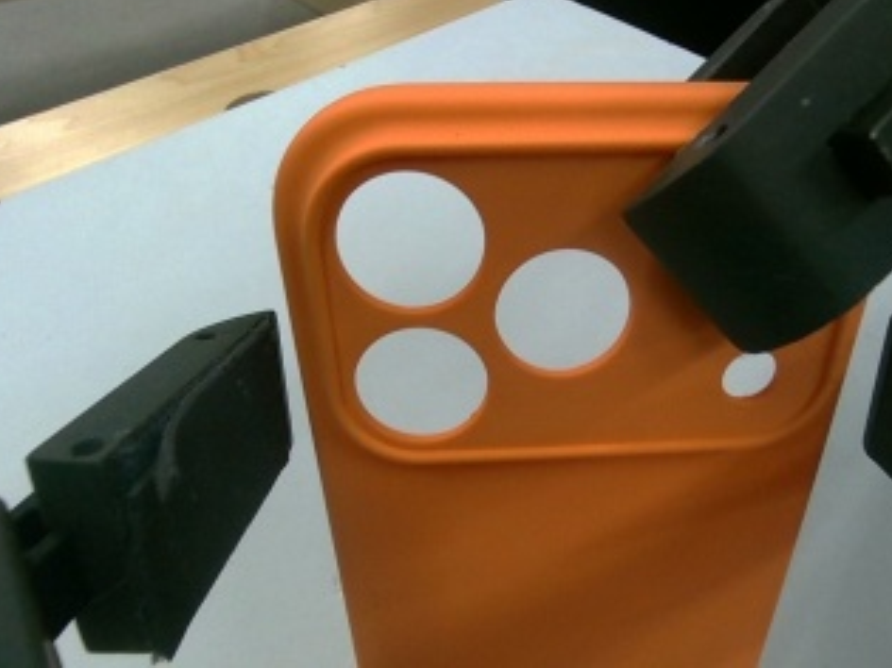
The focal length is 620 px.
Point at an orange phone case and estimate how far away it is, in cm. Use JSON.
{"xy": [564, 533], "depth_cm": 6.9}
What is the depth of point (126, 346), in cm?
23.8
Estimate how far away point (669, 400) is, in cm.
6.3
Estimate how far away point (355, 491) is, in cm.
6.6
